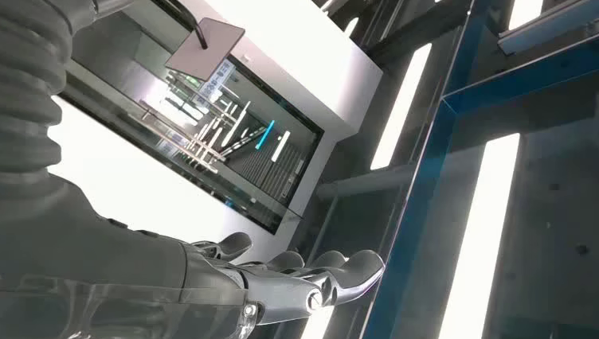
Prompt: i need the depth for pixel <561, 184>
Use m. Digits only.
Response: 1.63

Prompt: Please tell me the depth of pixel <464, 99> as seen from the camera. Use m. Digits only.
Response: 2.29

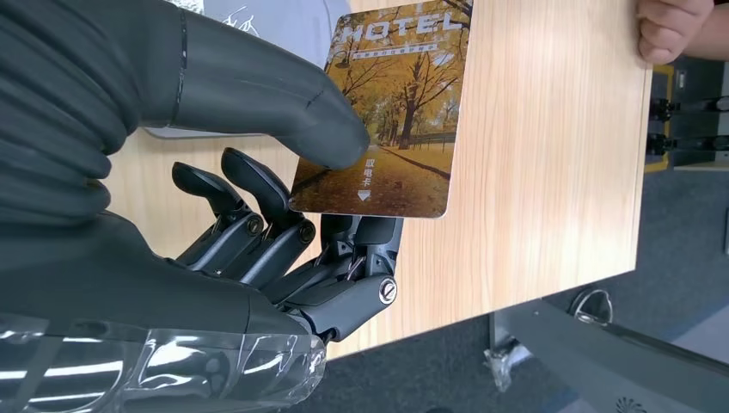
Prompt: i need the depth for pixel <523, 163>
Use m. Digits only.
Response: 0.35

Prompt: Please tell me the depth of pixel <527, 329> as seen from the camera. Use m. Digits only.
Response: 1.05

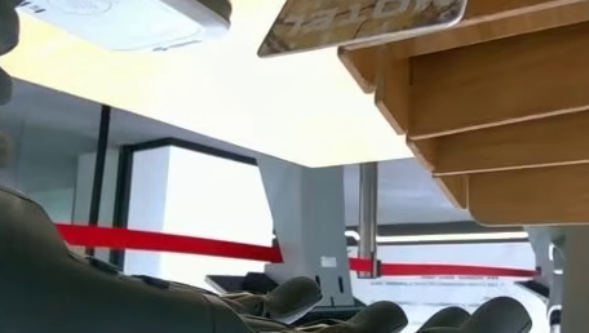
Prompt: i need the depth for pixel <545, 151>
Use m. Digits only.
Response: 0.20

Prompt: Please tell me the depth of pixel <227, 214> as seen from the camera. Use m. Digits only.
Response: 4.02

